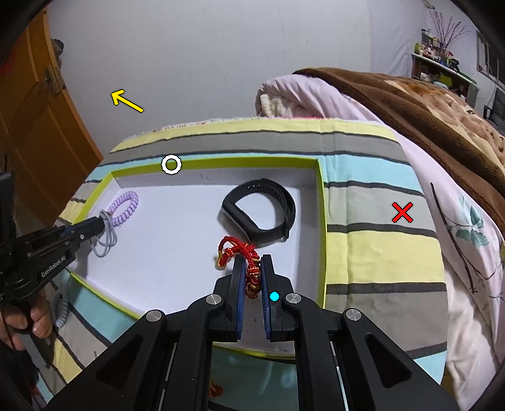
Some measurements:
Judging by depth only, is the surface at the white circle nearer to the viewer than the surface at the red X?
no
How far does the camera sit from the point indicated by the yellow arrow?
approximately 31.9 inches
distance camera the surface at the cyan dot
approximately 3.1 inches
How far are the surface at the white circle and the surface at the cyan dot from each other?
approximately 7.2 inches
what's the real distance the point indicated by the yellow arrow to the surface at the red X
approximately 55.2 inches
